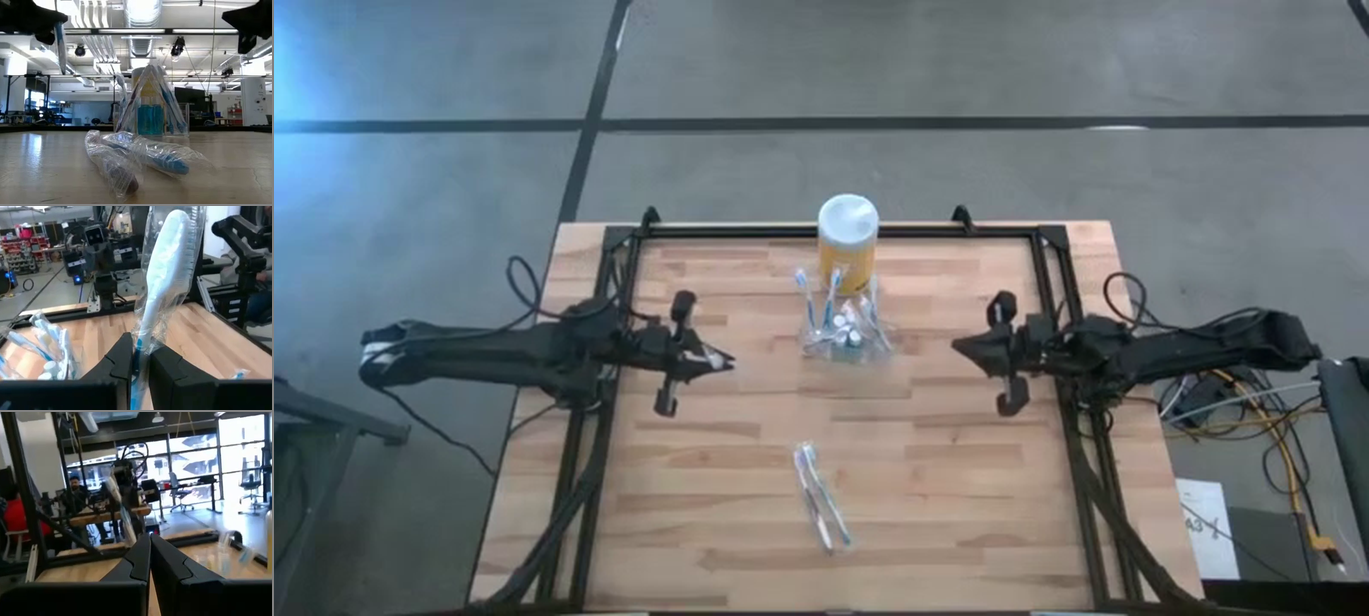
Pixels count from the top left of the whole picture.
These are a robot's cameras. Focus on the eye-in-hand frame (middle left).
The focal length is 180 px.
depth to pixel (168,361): 3in
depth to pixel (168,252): 4in
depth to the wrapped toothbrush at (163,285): 4in
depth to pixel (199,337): 21in
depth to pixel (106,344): 21in
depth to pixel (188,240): 4in
